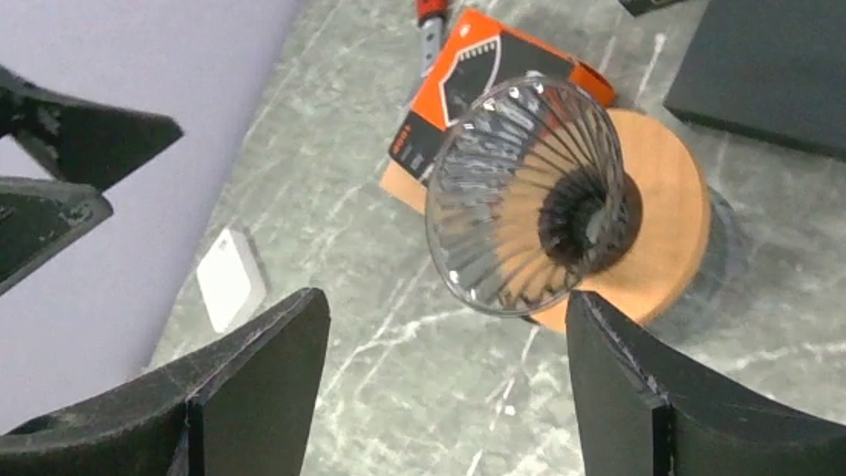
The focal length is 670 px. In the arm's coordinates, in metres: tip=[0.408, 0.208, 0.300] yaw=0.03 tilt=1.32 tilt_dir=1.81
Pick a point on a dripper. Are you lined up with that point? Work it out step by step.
Dripper: pixel (522, 202)
Going straight down, the gripper lands at: (808, 403)
Gap right in the picture ~ -0.090 m
Gap up in the picture ~ 0.099 m
Picture right, in the arm's axes = (cos(yaw), sin(yaw)) = (cos(0.03), sin(0.03)) = (1.000, 0.030)
Picture up, in the arm's axes = (-sin(yaw), cos(yaw)) = (-0.030, 1.000)
Move = gap right * picture right + gap up * picture up = -0.090 * (1.000, 0.030) + 0.099 * (-0.030, 1.000) = (-0.093, 0.096) m
Target = tip + move = (0.408, 0.208) + (-0.093, 0.096) = (0.315, 0.304) m
Distance to move = sqrt((-0.093)**2 + 0.096**2) = 0.134 m
Lined up (within 0.02 m)? 0.134 >= 0.02, so no
